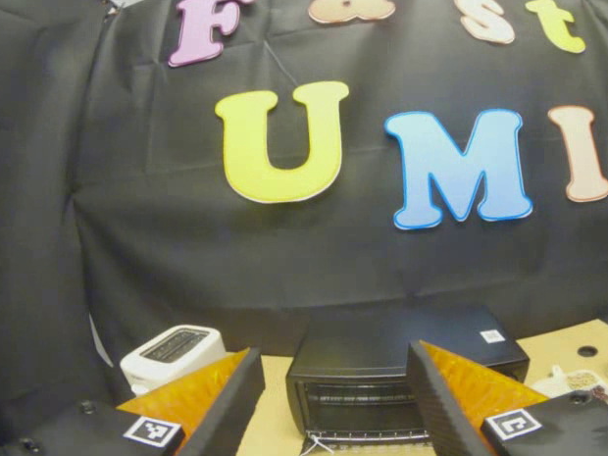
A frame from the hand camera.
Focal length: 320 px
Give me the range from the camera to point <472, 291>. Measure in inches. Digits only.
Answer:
27
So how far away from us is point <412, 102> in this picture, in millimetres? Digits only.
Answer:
690
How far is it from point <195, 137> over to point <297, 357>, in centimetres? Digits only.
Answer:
65
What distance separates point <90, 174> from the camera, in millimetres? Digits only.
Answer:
791
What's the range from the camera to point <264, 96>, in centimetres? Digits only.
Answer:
73
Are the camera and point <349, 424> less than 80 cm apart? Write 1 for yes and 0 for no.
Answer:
1
